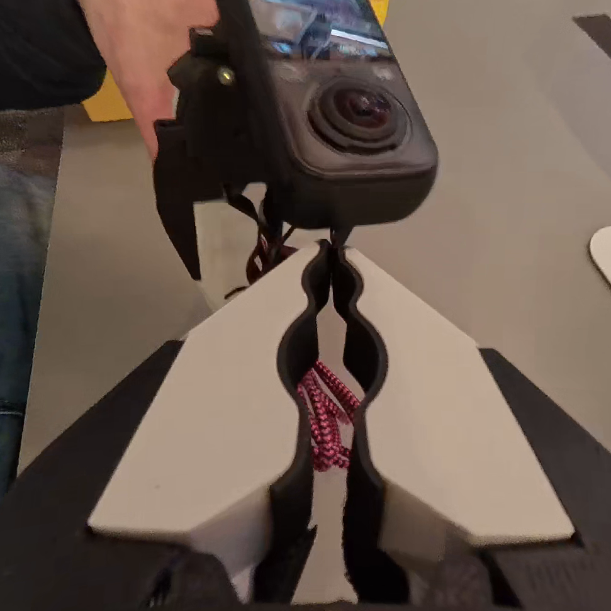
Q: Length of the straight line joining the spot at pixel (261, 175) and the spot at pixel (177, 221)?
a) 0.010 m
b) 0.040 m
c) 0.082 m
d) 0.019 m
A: b) 0.040 m
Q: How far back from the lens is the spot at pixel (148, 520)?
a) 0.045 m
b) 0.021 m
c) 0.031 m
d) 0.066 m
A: d) 0.066 m
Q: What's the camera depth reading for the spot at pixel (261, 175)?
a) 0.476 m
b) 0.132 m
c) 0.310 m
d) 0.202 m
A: d) 0.202 m
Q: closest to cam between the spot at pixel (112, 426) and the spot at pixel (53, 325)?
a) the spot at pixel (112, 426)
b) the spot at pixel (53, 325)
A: a) the spot at pixel (112, 426)
